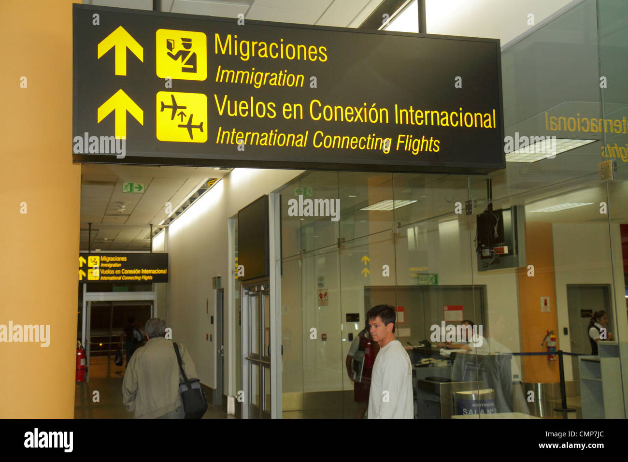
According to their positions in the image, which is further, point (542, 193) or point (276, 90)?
point (542, 193)

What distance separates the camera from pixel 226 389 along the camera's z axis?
10.9 m

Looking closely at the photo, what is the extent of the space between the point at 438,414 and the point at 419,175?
2021 millimetres

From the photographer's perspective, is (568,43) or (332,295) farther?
(332,295)

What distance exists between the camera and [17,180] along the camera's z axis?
237 centimetres

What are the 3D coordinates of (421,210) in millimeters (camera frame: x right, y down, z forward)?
(952, -177, 4926)

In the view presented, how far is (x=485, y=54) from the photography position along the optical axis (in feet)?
10.3

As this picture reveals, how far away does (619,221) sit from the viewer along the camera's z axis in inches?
122

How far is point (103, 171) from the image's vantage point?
390 inches

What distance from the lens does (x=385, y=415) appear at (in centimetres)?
332

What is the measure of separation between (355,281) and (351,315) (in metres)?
0.40

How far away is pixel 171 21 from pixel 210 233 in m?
9.87

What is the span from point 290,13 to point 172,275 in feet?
41.3

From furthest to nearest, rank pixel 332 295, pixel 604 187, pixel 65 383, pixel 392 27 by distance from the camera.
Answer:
pixel 332 295
pixel 392 27
pixel 604 187
pixel 65 383

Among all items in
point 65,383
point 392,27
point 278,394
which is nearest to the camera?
point 65,383

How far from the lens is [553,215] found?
3.54 meters

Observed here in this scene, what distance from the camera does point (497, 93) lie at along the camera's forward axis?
3094 millimetres

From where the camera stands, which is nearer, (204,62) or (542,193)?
(204,62)

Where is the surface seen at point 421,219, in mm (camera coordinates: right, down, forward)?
(944, -100, 4926)

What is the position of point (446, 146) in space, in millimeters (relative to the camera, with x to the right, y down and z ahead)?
(708, -450, 2982)

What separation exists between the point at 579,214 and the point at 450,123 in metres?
1.04

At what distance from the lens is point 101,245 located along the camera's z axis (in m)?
21.3

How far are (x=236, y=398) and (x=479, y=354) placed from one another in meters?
6.96
